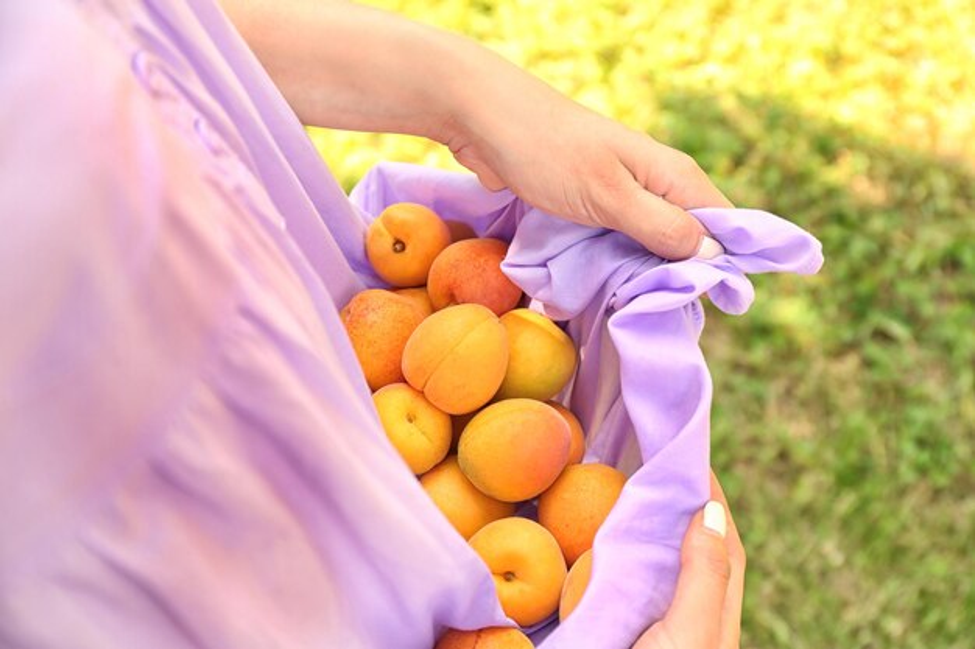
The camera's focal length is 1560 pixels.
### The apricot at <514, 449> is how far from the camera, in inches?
Maybe 25.9 inches.

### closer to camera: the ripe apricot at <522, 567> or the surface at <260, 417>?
The nearer one is the surface at <260, 417>.

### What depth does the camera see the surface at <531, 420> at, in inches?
It's roughly 26.4 inches from the lens.

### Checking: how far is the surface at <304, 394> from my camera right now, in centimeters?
I'd say 48.7 centimeters.

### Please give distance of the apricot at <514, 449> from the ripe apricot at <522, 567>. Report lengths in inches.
2.0 inches

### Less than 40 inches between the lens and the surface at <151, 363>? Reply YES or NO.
YES.

